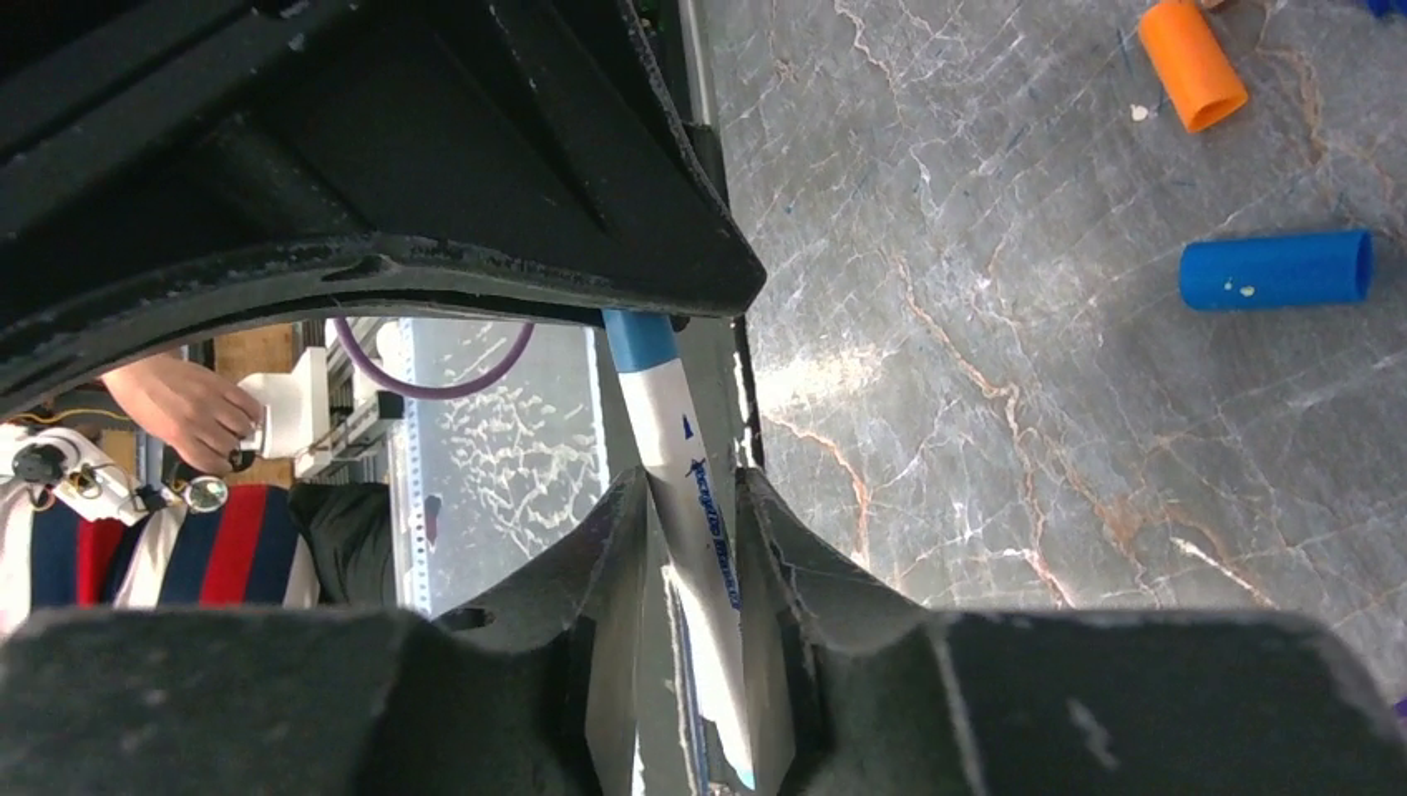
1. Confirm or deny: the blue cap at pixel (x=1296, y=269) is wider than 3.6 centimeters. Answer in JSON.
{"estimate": false}
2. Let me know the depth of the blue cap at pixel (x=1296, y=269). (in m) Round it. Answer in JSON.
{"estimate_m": 0.15}
